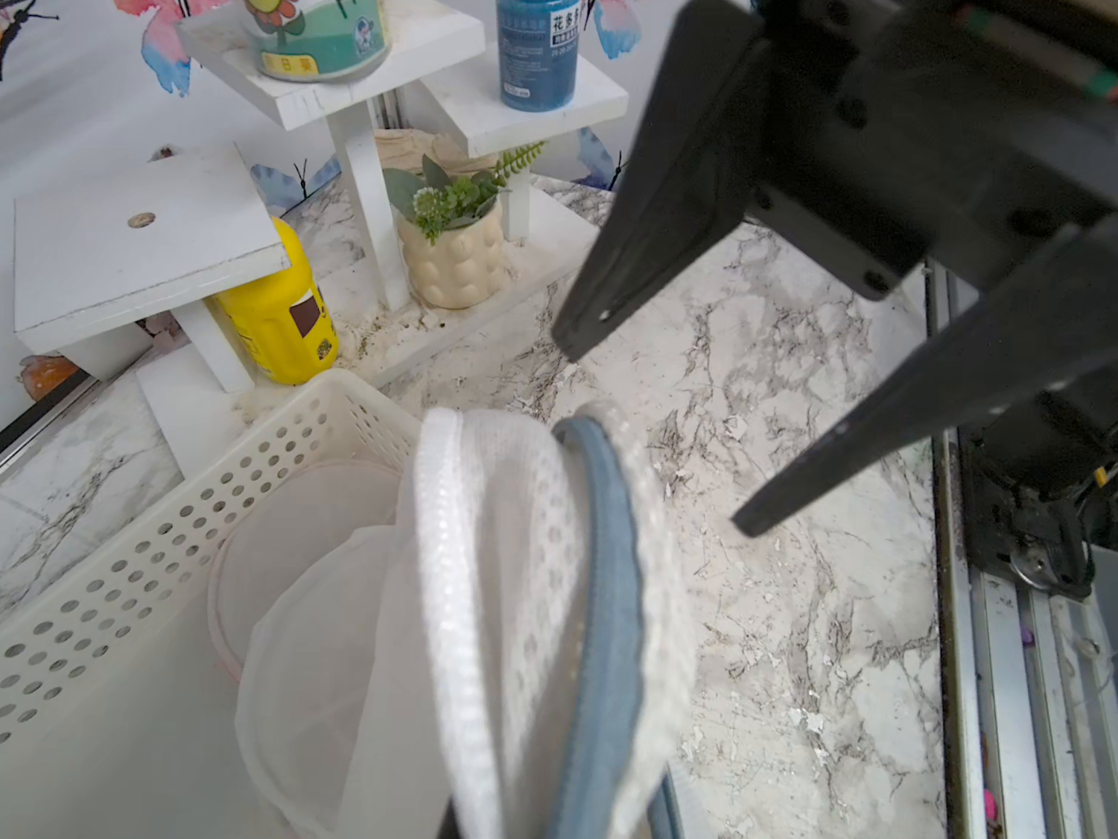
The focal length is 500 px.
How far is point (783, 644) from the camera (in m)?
0.339
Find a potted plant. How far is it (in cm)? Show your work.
Pixel: (448, 226)
Endpoints: (465, 175), (480, 301)
Apparent size = √((480 − 465)² + (301 − 175)²) = 127 px
Physical size ≈ 11.6 cm
Distance from the camera = focal length × physical size ÷ apparent size = 500 × 11.6 ÷ 127 = 45.7 cm
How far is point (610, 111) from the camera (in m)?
0.430
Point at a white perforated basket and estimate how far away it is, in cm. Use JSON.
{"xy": [60, 753], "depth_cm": 29.8}
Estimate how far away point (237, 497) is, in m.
0.341
